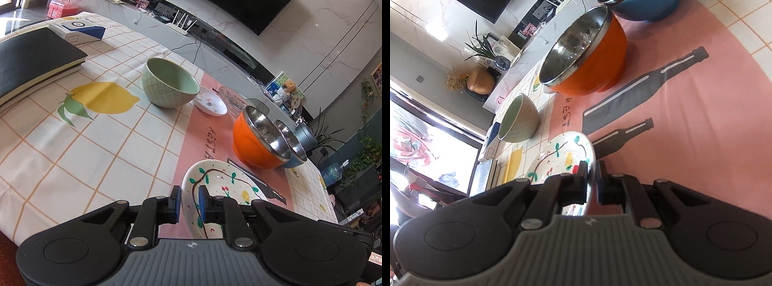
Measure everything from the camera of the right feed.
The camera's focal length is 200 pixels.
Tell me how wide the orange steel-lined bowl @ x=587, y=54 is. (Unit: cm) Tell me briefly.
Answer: Edge to edge, the orange steel-lined bowl @ x=587, y=54 spans 10.7 centimeters.
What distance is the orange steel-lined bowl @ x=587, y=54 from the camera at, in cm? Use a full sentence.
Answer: The distance from the camera to the orange steel-lined bowl @ x=587, y=54 is 19.2 centimeters.
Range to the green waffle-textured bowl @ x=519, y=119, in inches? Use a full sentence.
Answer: In this image, the depth of the green waffle-textured bowl @ x=519, y=119 is roughly 12.6 inches.
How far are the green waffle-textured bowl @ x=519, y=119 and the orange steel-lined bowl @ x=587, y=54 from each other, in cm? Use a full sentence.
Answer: The straight-line distance between the green waffle-textured bowl @ x=519, y=119 and the orange steel-lined bowl @ x=587, y=54 is 18.5 centimeters.
